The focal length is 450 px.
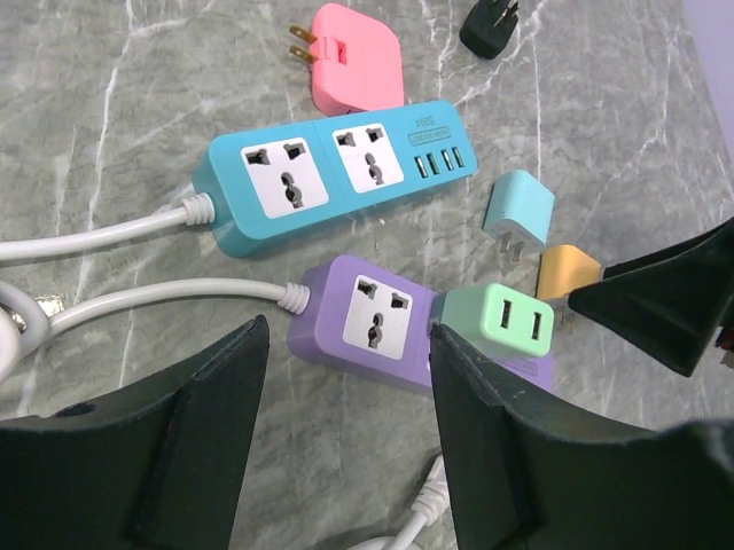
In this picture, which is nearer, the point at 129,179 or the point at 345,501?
the point at 129,179

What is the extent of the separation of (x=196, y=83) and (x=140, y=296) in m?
0.112

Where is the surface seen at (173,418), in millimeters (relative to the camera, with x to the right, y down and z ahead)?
(-34, 25, 79)

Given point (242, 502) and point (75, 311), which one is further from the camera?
point (242, 502)

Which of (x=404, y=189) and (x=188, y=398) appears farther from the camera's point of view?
(x=404, y=189)

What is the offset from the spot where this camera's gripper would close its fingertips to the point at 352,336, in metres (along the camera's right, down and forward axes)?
(0.000, 0.009, 0.057)

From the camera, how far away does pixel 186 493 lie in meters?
0.085

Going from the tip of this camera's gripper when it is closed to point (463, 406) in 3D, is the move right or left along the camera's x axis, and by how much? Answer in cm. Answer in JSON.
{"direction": "right", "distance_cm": 2.8}

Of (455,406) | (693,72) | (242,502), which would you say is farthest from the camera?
(693,72)

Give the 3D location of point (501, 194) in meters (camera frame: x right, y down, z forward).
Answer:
(0.093, -0.057, 0.304)

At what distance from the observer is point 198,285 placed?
0.198 meters

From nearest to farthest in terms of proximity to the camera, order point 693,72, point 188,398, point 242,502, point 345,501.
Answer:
point 188,398, point 242,502, point 345,501, point 693,72

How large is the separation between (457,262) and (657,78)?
0.426 metres

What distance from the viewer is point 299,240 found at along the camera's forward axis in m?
0.235

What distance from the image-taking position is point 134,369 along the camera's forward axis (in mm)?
184

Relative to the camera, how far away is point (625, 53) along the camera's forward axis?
1.593 feet

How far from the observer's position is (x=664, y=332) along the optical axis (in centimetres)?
25.1

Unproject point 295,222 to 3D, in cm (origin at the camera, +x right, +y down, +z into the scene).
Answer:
(-3.1, -2.5, 20.2)

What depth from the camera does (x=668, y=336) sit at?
25.1cm

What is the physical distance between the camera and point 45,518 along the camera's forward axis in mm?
53

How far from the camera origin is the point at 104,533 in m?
0.064

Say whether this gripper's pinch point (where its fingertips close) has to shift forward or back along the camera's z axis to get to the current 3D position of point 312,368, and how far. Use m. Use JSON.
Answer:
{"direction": "forward", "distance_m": 0.076}

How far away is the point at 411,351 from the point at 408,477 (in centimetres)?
7.5

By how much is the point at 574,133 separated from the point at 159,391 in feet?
1.352

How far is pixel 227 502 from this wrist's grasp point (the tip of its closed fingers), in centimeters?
6.1

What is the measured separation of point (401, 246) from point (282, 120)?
9.8 centimetres

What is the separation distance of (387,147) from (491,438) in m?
0.189
